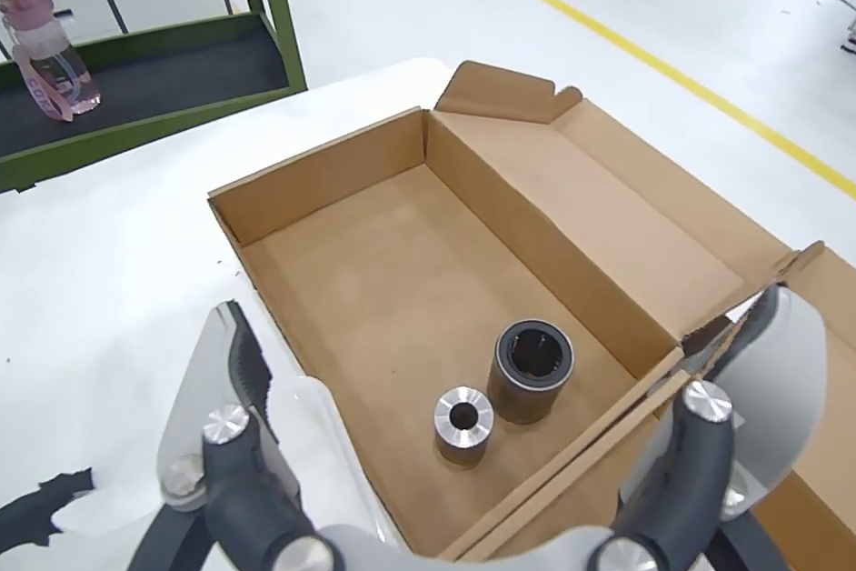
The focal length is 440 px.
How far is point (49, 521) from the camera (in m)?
0.200
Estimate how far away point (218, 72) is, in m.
0.885
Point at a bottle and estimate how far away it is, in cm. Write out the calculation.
Location: (57, 79)
Edge pixels: (19, 66), (68, 40)
Span in the image = sqrt((68 - 19)**2 + (66 - 40)**2) = 55 px
Physical span ~ 9.2 cm
Distance from the camera = focal length * physical span / span in the image = 440 * 9.2 / 55 = 73.6 cm
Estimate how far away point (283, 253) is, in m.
0.396
